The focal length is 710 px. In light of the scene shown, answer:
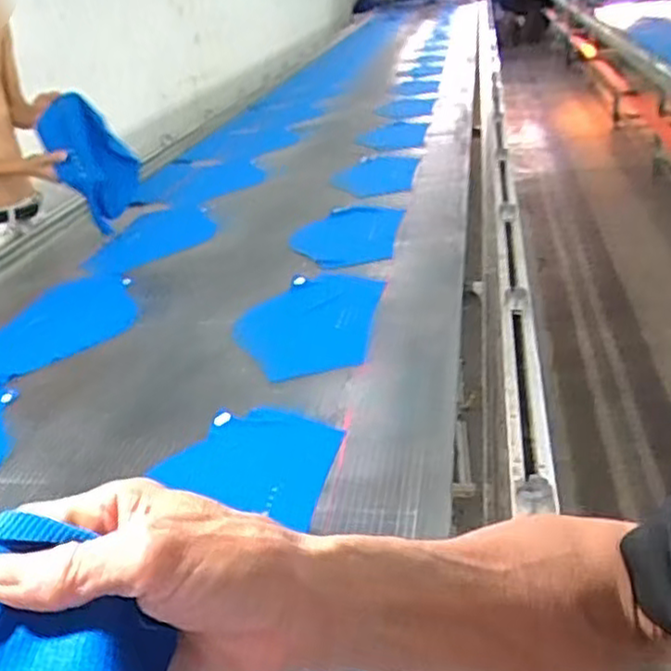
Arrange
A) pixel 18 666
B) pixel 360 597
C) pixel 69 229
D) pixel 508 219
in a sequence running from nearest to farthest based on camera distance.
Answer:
pixel 18 666, pixel 360 597, pixel 508 219, pixel 69 229

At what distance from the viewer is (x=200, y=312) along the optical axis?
4.527 feet

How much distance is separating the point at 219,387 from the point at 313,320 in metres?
0.213

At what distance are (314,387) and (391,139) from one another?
1325 mm

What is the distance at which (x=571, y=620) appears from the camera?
0.343 m

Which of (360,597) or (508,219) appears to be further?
(508,219)

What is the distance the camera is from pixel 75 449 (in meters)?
1.040

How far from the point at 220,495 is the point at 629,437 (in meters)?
1.439

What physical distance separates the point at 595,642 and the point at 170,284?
1.240 meters

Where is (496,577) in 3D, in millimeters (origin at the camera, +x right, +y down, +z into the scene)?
(76, 115, 337)

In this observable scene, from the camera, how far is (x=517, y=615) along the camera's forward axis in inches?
13.06

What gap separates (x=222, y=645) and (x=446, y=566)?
11.2 cm

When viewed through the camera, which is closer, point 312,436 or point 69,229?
point 312,436

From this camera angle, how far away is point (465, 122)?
2464mm

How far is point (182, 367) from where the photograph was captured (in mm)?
1288

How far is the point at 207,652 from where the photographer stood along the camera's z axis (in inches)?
10.51

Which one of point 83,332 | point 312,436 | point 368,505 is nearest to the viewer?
point 368,505

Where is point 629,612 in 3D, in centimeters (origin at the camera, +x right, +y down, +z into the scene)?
(15.0, 14.1, 36.2)

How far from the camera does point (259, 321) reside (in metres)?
1.345

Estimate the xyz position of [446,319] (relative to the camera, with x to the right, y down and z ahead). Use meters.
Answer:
(0.211, -0.031, 1.350)

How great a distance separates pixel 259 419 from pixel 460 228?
30.61 inches

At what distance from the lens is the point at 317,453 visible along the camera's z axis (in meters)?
1.019
